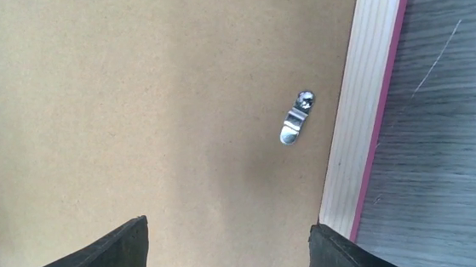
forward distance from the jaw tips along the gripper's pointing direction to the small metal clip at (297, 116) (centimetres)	4.6
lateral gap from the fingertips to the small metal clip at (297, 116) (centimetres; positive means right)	3.2
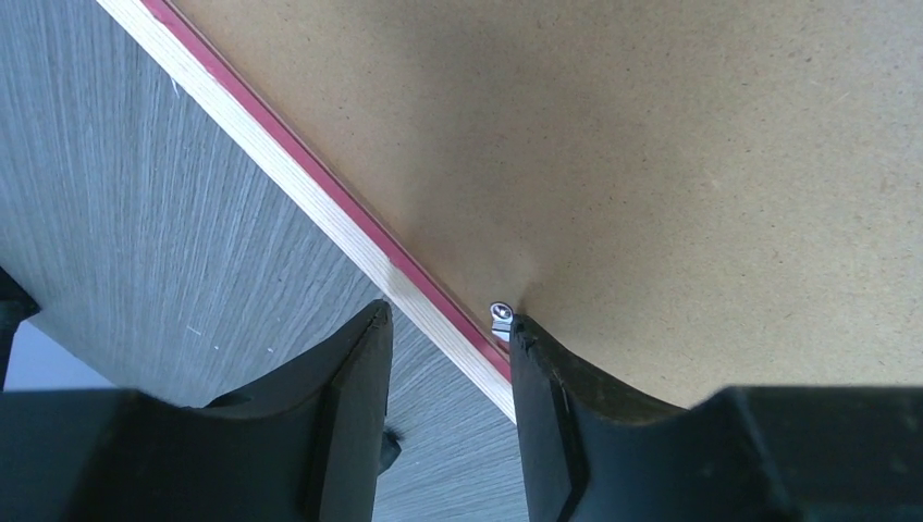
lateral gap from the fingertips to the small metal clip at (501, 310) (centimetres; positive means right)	1.5
